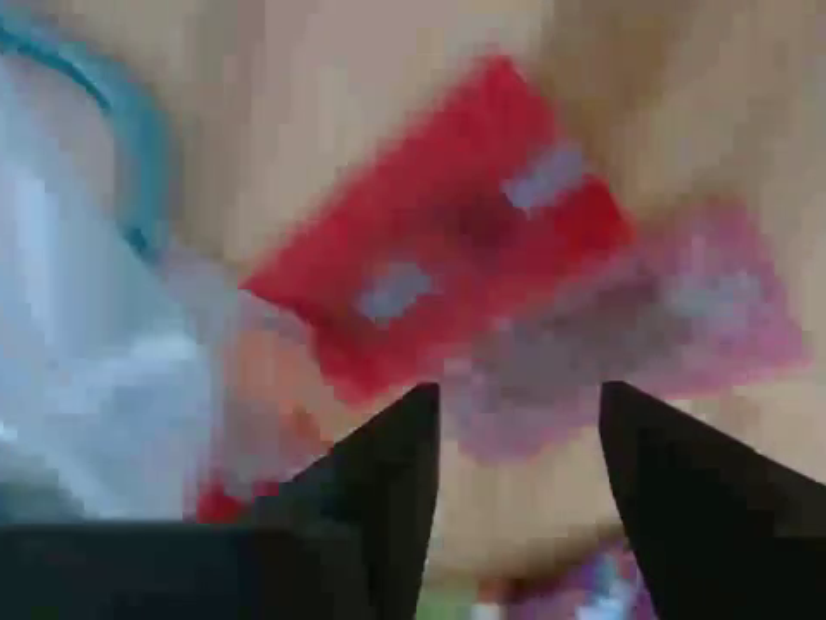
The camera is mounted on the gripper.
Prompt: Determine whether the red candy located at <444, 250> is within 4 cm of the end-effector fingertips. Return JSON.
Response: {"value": false}

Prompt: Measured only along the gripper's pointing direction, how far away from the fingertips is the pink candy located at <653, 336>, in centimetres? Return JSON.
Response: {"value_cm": 5.7}

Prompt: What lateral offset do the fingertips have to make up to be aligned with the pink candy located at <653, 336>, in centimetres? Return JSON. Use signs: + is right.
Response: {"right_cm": 4.2}

